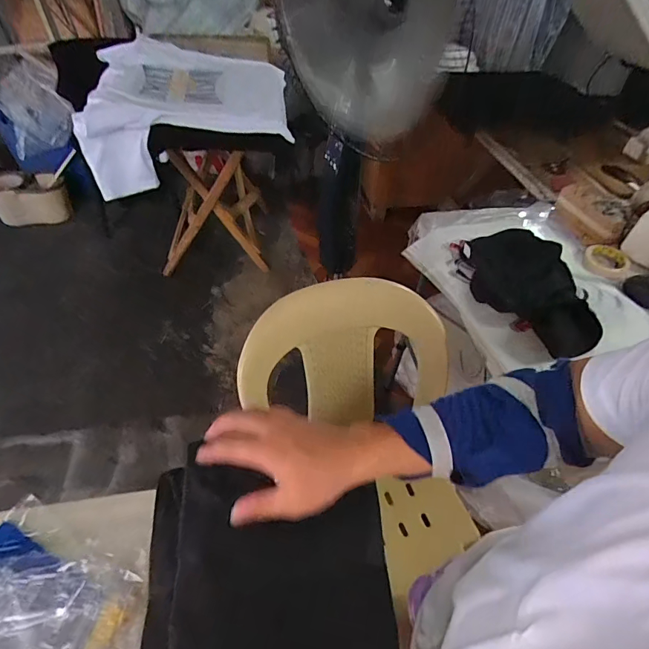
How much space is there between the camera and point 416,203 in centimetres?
269.9

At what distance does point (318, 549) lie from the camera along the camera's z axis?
0.443m

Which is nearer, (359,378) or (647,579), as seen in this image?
(647,579)

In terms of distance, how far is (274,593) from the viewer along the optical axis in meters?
0.420

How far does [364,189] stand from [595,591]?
7.888 feet

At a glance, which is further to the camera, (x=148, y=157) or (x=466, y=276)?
(x=148, y=157)

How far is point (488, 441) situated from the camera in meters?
0.359

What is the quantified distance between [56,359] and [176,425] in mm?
775

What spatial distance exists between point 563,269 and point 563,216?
337 millimetres

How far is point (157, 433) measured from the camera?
1487mm

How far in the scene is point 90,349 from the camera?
76.24 inches

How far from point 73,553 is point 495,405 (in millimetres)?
530

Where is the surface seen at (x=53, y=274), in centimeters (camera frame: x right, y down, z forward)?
(-148.1, -27.4, 228.6)

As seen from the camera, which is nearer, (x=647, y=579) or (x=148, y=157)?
(x=647, y=579)

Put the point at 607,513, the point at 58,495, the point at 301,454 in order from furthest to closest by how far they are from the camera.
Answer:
the point at 58,495
the point at 301,454
the point at 607,513

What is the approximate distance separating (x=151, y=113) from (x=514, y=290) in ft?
3.833

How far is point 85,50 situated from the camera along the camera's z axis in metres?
1.881

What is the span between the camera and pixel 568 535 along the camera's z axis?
0.872 feet

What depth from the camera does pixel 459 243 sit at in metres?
1.050

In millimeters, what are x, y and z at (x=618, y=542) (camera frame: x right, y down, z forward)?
(152, 112, 216)

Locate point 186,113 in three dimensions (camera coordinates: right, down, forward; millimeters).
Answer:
(-444, -674, 1341)

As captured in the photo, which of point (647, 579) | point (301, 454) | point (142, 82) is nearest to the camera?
point (647, 579)

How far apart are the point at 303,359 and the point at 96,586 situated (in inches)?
19.58
